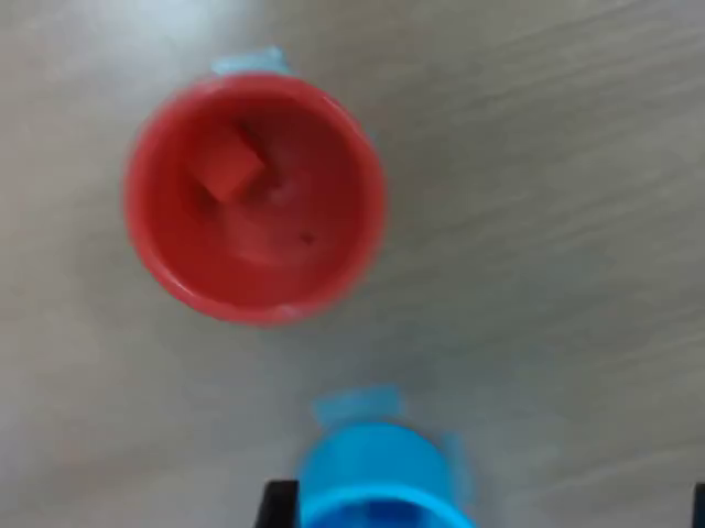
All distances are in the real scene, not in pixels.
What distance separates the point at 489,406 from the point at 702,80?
0.184m

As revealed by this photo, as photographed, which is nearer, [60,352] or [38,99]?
[38,99]

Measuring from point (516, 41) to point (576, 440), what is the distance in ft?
0.667

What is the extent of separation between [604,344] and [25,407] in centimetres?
29.5

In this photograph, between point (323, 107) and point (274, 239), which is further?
point (274, 239)

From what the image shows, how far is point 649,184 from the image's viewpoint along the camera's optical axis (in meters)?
0.319

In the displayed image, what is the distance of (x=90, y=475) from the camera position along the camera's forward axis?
0.359m

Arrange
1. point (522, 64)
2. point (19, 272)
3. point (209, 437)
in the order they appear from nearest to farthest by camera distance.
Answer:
point (522, 64)
point (19, 272)
point (209, 437)

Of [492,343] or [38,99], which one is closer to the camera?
[38,99]

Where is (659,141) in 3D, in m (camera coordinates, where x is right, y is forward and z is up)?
(0.142, 0.314, 0.058)

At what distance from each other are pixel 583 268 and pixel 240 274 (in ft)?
0.542

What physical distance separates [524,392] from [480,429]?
0.030 m

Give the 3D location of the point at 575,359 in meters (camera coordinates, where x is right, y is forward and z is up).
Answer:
(0.113, 0.342, -0.047)

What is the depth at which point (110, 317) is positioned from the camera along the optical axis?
13.22 inches

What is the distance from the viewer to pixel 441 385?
346 millimetres

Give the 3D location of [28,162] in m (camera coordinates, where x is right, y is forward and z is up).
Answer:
(-0.150, 0.316, 0.048)

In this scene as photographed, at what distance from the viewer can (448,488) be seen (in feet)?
1.017

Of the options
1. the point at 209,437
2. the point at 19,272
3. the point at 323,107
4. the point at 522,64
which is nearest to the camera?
the point at 323,107

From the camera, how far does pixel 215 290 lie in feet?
0.884

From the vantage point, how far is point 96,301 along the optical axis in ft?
1.095

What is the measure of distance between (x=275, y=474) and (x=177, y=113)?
20.5cm

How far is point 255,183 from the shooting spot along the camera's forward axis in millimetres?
311

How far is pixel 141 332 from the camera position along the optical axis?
33.8cm
